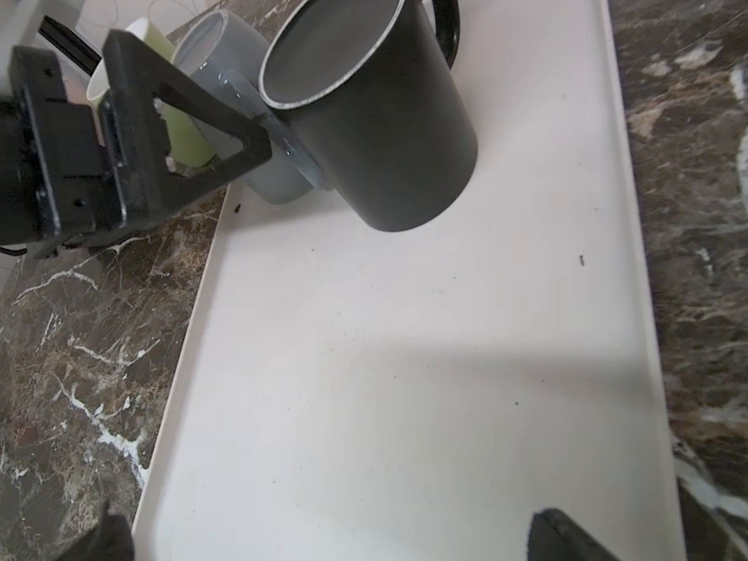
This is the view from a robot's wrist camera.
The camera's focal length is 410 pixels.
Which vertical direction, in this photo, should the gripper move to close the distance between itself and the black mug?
Up.
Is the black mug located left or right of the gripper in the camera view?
Right.
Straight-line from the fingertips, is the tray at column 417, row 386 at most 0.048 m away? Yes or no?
No.
